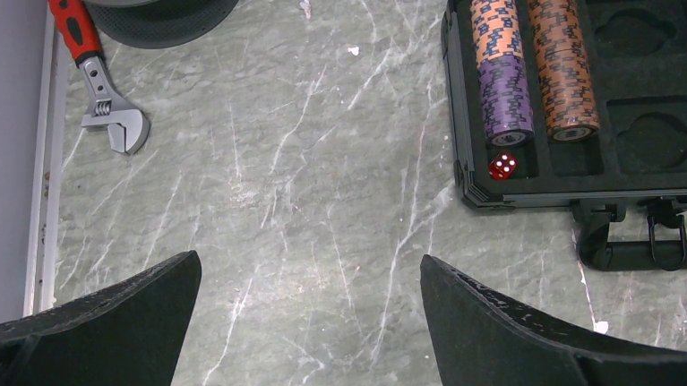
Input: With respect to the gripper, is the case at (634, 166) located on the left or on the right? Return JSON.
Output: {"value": "right"}
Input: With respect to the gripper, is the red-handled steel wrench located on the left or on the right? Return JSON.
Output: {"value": "left"}
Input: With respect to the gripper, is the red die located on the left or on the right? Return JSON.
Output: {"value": "right"}
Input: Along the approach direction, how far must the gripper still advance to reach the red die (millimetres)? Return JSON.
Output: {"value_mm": 162}
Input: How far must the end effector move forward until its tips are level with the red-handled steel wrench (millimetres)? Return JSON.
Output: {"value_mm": 254}
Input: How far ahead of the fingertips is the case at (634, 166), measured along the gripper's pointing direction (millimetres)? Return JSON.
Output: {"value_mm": 159}
